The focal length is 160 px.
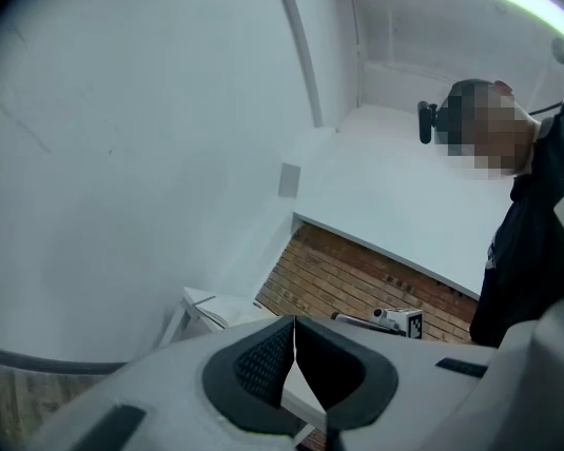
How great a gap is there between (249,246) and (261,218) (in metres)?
0.204

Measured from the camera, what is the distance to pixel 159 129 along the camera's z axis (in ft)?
1.483

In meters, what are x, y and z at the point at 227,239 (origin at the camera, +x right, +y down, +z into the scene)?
(-0.318, 0.080, 0.902)

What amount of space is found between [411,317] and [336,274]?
2.514 ft

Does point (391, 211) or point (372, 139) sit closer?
point (391, 211)

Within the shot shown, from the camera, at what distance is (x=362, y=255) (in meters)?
0.958

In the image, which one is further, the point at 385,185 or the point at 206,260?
the point at 385,185

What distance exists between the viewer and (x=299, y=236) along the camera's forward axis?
45.89 inches

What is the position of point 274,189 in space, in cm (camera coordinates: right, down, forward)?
(-5.1, -25.1, 109.0)

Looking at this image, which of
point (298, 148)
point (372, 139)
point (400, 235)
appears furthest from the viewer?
point (372, 139)

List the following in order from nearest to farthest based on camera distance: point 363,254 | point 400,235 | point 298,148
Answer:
point 400,235
point 363,254
point 298,148

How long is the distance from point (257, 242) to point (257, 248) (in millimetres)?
36

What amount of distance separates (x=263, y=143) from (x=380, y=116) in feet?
4.646

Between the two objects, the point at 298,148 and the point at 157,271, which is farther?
the point at 298,148

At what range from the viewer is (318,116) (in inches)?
43.80

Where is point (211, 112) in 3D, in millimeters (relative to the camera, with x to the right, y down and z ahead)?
(-298, -478, 576)

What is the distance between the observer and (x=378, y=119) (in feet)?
4.377

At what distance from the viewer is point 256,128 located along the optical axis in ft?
2.605

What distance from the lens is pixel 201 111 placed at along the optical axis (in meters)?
0.544

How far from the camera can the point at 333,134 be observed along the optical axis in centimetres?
121.3

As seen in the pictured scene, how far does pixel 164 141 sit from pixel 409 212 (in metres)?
1.300

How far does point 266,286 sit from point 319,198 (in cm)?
71.6

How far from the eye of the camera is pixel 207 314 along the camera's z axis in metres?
0.464
